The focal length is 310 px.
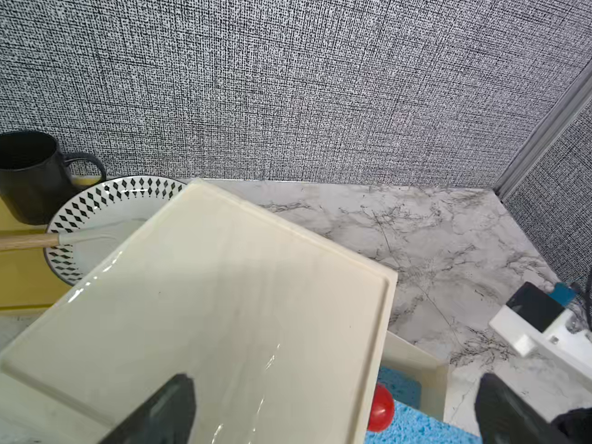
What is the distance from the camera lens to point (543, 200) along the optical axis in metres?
0.69

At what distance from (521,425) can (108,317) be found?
0.20m

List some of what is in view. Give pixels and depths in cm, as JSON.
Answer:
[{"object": "patterned plate", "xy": [103, 201], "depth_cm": 48.9}]

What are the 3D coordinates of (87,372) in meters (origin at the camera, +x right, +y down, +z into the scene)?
(-0.108, 0.074, 0.176)

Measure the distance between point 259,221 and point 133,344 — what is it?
0.12 metres

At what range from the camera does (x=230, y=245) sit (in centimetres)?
24.4

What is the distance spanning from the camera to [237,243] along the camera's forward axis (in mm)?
246

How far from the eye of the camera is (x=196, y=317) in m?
0.20

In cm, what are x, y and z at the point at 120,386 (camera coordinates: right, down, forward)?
(-9.1, 8.1, 17.4)

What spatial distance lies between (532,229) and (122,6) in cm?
92.2

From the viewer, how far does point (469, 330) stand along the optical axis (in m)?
0.49

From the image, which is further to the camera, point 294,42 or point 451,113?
point 451,113

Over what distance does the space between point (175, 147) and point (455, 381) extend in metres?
0.58

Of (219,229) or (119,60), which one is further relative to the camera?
(119,60)

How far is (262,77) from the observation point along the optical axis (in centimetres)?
51.2

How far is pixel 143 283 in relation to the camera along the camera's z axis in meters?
0.21

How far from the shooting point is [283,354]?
0.20 metres
